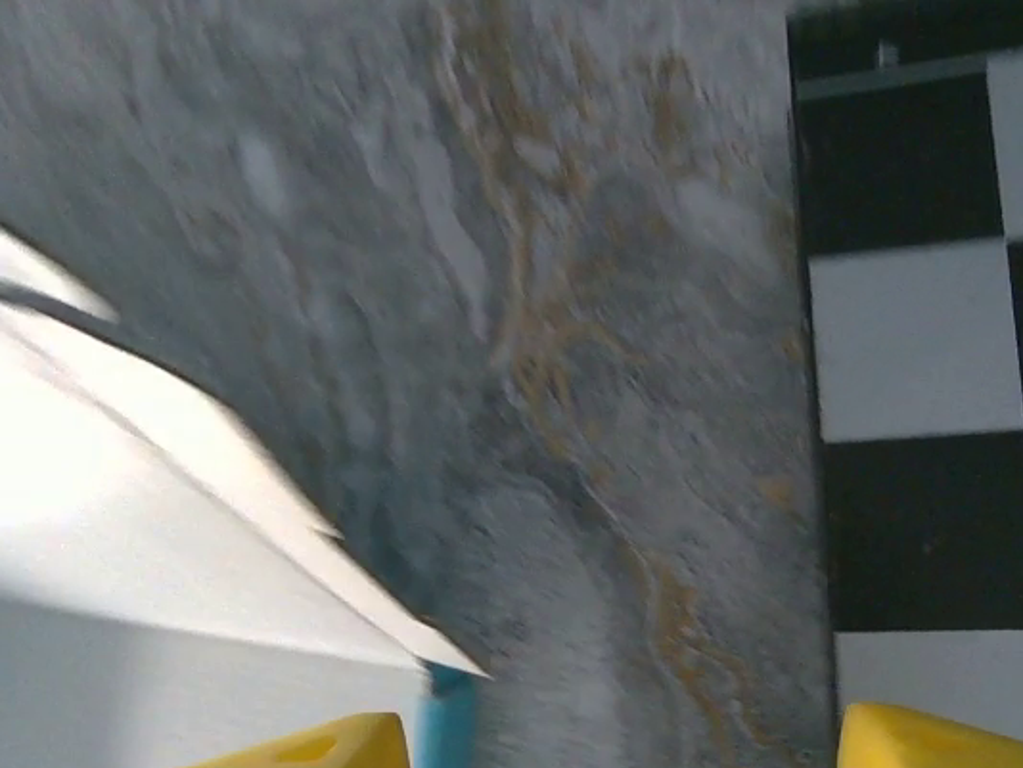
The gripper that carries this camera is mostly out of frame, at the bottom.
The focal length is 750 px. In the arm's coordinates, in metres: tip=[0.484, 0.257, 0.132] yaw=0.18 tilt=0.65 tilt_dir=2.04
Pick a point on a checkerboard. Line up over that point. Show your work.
Checkerboard: at (1010, 177)
Going straight down, the gripper lands at: (709, 664)
Error right in the image ≈ 0.073 m
Error up in the image ≈ 0.103 m
Image right, in the arm's axes = (cos(yaw), sin(yaw)) = (cos(0.18), sin(0.18)) = (0.984, 0.179)
Image up, in the arm's axes = (-sin(yaw), cos(yaw)) = (-0.179, 0.984)
Move = error right * image right + error up * image up = 0.073 * (0.984, 0.179) + 0.103 * (-0.179, 0.984) = (0.053, 0.114) m
Goal = tip + move = (0.484, 0.257) + (0.053, 0.114) = (0.537, 0.371) m
Length of the move = sqrt(0.053^2 + 0.114^2) = 0.126 m
Lined up before the move (within 0.02 m)? 0.126 >= 0.02, so no
